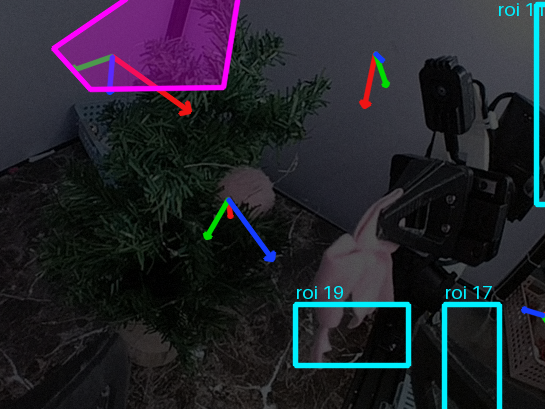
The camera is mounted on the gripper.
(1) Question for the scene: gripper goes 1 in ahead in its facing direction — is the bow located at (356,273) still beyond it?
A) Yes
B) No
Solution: A
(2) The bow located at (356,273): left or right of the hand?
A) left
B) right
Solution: B
